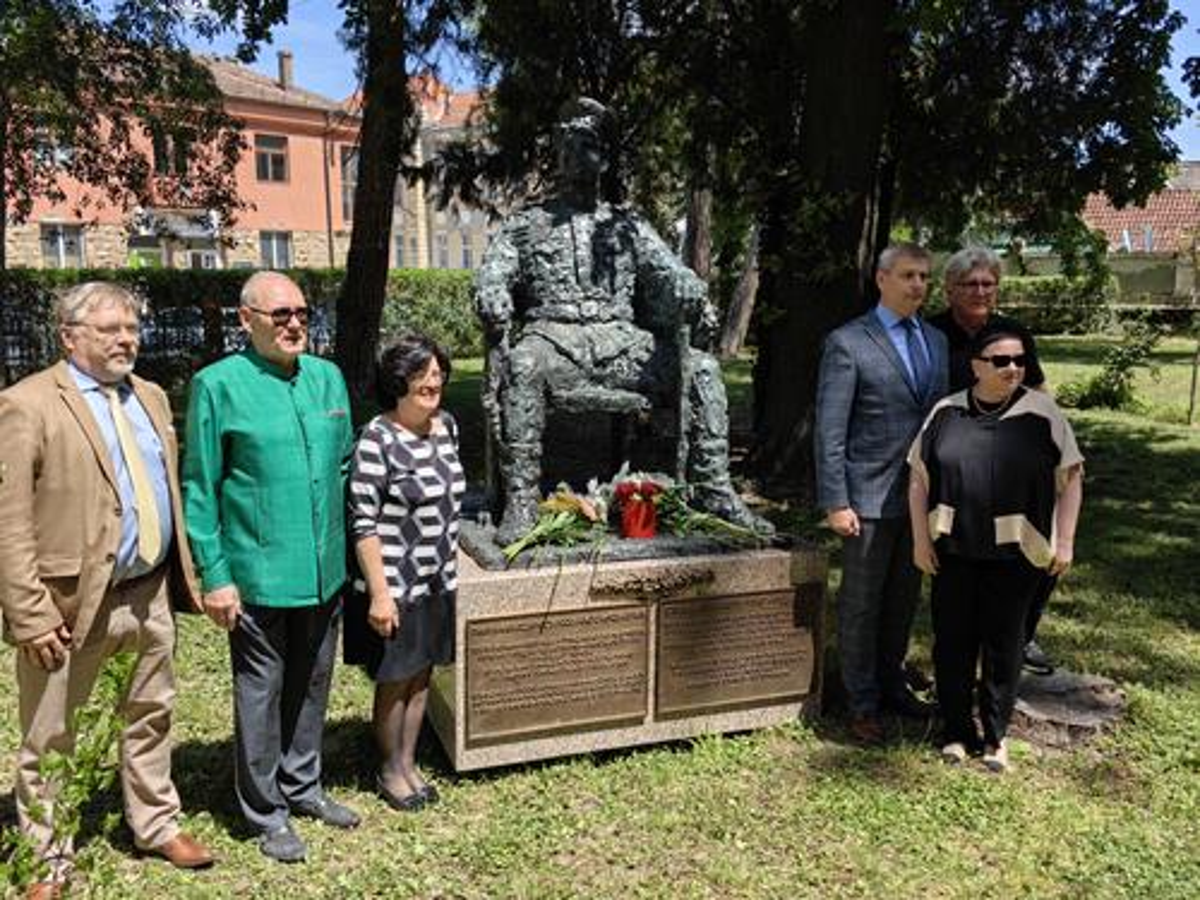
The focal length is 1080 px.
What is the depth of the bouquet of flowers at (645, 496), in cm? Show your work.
Opposite edges: (646, 472), (627, 539)
Real span: about 26.6 cm
Span in pixels = sqrt((646 - 627)^2 + (539 - 472)^2) = 70 px
Distance from the camera = focal length * real span / span in pixels = 1080 * 26.6 / 70 = 410.4 cm
